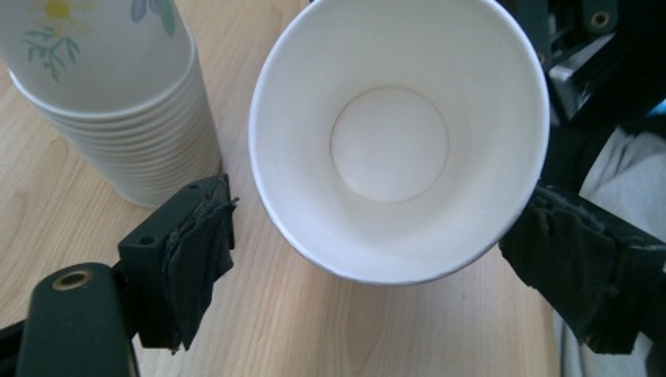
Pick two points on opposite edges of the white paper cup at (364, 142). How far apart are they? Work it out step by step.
Physical size ≈ 6.9 cm
Edges: (250, 142), (545, 142)
Size in the image = 545 − 250 = 295 px
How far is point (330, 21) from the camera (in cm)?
8.4
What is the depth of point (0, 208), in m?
0.20
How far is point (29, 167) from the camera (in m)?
0.22
